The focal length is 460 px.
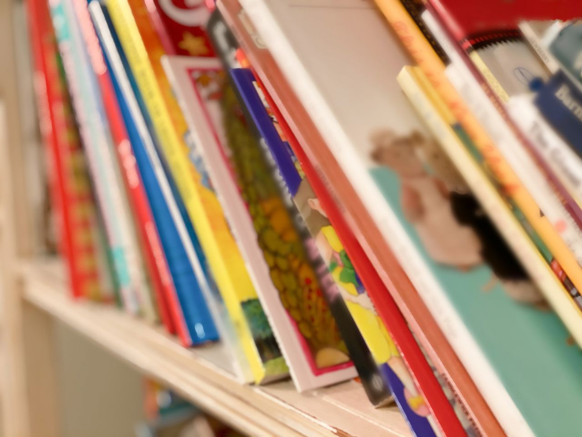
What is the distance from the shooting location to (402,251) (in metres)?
0.27

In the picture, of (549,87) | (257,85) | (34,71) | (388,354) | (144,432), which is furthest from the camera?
(34,71)

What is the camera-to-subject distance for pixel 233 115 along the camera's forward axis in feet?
1.43

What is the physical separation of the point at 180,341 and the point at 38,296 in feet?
1.37

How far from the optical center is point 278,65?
321 mm

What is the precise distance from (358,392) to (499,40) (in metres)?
0.26

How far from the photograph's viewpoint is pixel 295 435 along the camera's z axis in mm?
331

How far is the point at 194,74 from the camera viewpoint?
1.42 ft

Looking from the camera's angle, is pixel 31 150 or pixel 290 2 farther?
pixel 31 150

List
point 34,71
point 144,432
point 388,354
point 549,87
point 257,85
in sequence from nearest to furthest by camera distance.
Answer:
point 549,87 → point 388,354 → point 257,85 → point 144,432 → point 34,71

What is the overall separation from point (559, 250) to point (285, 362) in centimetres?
21

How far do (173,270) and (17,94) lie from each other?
1.89 feet

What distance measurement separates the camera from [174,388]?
0.46 metres

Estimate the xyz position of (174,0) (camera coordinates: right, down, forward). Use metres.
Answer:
(-0.12, -0.22, 0.47)

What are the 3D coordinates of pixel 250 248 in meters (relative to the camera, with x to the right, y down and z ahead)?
(-0.03, 0.02, 0.37)

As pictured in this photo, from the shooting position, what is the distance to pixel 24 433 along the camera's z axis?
0.82 m

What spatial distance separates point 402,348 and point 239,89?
223mm

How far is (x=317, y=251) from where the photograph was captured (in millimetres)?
361

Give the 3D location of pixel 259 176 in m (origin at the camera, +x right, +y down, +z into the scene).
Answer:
(-0.03, -0.04, 0.41)

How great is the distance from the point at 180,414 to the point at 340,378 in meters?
0.41

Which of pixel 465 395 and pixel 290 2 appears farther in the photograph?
pixel 290 2

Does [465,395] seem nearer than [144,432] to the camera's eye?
Yes

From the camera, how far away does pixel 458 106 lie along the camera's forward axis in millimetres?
287
